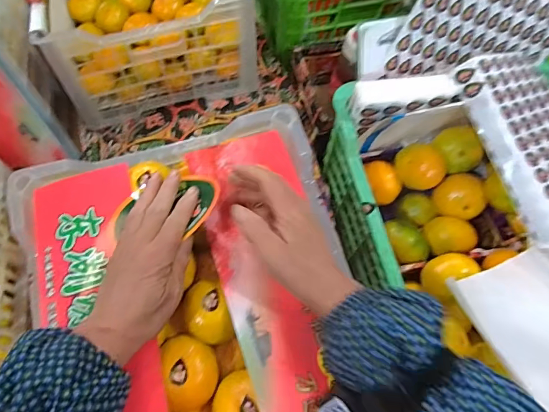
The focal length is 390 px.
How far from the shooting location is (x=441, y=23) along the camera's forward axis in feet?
1.613

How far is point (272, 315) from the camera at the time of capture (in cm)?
39.5

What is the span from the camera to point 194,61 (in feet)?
2.200

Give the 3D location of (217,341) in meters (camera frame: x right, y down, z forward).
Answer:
(-0.060, 0.136, 0.408)

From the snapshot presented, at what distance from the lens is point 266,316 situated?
394mm

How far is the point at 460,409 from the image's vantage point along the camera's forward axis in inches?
11.57

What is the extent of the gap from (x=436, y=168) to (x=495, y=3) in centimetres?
21.6

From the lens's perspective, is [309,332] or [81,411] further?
[309,332]

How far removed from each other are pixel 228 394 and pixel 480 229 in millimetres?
433

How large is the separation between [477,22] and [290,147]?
291mm

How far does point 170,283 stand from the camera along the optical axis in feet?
1.189

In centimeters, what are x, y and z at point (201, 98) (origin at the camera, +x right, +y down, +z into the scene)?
(-15.0, -21.8, 75.1)

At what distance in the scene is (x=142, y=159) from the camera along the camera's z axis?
0.458m

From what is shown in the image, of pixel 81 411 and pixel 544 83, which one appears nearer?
pixel 81 411

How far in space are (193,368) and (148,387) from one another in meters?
0.046

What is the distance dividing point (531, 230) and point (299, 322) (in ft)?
0.937

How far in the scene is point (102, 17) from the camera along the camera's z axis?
66.6cm

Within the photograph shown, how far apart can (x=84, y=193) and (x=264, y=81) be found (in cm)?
47.5

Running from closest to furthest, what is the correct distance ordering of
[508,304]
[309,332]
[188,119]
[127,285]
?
[127,285] → [309,332] → [508,304] → [188,119]

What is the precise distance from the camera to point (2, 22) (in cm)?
53.8

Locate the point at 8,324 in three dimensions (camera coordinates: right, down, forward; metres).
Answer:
(-0.365, 0.161, 0.512)

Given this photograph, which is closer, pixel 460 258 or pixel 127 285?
pixel 127 285

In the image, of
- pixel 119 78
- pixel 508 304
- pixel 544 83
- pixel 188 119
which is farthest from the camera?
pixel 188 119
